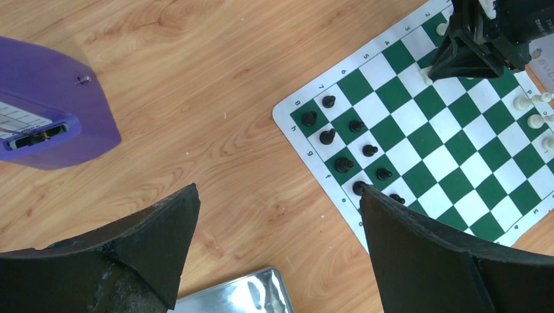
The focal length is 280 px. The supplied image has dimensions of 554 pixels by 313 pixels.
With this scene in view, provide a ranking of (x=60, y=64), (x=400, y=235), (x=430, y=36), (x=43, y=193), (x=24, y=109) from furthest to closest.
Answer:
1. (x=430, y=36)
2. (x=43, y=193)
3. (x=60, y=64)
4. (x=24, y=109)
5. (x=400, y=235)

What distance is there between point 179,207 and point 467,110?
0.406m

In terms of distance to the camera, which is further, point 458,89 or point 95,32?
point 458,89

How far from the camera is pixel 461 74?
13.07 inches

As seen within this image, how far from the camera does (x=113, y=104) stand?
1.097 ft

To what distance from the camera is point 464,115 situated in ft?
1.253

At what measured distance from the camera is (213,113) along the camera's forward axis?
34.7cm

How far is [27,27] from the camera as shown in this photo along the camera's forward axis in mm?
328

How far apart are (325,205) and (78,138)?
278 mm

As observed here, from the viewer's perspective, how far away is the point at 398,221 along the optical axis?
103 mm

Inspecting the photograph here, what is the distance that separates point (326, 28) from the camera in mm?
368

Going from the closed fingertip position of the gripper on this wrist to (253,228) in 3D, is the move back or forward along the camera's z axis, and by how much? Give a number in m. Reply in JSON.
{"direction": "forward", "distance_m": 0.196}

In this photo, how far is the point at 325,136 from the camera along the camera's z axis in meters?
0.349

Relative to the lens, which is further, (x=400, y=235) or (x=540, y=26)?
(x=540, y=26)

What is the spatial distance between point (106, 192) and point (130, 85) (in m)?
0.130

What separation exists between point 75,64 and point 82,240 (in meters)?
0.303

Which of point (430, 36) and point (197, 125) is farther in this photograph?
point (430, 36)

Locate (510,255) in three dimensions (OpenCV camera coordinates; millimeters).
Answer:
(53, 22, 65)

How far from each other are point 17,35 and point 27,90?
175mm

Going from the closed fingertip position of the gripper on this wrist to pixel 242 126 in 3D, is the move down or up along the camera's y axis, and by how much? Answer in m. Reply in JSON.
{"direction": "up", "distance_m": 0.058}

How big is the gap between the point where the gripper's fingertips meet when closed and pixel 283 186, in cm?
20.3

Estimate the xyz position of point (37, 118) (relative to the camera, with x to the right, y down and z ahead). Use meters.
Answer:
(-0.215, -0.036, 0.245)

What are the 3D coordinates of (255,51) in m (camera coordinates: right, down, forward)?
(-0.034, -0.136, 0.357)

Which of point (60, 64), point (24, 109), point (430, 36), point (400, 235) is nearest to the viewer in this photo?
point (400, 235)

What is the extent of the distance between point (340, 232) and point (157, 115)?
0.267m

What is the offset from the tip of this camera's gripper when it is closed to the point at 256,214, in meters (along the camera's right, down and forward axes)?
(-0.030, 0.050, 0.197)

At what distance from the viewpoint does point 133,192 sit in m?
0.332
